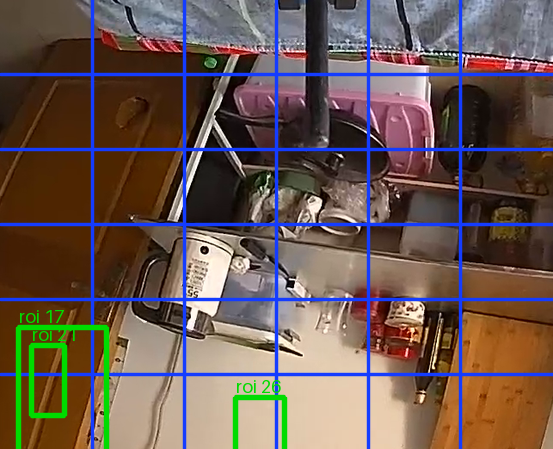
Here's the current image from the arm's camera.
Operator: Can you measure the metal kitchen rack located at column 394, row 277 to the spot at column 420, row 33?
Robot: 83 cm
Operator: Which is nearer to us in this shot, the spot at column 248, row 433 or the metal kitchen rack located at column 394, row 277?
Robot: The metal kitchen rack located at column 394, row 277
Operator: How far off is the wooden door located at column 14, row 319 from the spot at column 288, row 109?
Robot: 102 cm
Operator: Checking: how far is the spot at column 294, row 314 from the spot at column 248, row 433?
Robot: 40 cm
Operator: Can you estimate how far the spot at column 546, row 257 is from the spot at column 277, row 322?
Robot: 75 cm
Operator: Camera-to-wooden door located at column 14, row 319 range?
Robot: 144 cm
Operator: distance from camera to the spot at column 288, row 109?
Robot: 139 cm
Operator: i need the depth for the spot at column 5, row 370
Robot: 137 cm
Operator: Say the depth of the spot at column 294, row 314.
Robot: 151 cm
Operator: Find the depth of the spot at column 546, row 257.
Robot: 131 cm
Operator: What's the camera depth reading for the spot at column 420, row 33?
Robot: 49 cm
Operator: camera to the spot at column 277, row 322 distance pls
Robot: 140 cm
